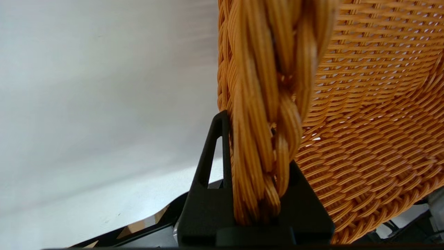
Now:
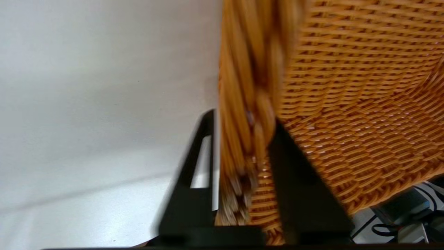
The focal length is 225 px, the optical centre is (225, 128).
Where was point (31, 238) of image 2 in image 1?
[37, 210]
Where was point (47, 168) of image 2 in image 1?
[32, 137]
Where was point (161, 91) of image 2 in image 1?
[126, 46]
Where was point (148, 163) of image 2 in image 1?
[133, 129]
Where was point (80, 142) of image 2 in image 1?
[58, 108]
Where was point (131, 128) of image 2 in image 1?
[106, 90]
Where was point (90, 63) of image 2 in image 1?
[44, 18]
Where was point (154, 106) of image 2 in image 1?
[124, 64]
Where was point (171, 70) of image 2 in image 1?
[131, 21]
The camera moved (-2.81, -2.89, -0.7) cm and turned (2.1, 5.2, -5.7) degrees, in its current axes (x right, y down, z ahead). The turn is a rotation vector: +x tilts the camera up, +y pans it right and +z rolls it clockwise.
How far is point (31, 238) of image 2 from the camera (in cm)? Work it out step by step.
In image 1: (37, 210)
Lens distortion: small
With the camera's turn undone = (37, 210) rotated by (-2.1, -5.2, 5.7) degrees = (-12, 205)
Disparity in x = -12 - 31 = -43 px
Pixels from centre = -12 - 225 = -237 px
Depth = (focal length * move right - pixels from centre * move ahead) / disparity = (225 * (-2.81) - (-237) * (-0.7)) / (-43) = (-632.25 - 165.9) / (-43) = -798.15 / (-43) = 18.6 cm
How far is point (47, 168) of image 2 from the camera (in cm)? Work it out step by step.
In image 1: (32, 137)
Lens distortion: small
With the camera's turn undone = (32, 137) rotated by (-2.1, -5.2, 5.7) degrees = (-7, 124)
Disparity in x = -7 - 47 = -54 px
Pixels from centre = -7 - 225 = -232 px
Depth = (focal length * move right - pixels from centre * move ahead) / disparity = (225 * (-2.81) - (-232) * (-0.7)) / (-54) = (-632.25 - 162.4) / (-54) = -794.65 / (-54) = 14.7 cm
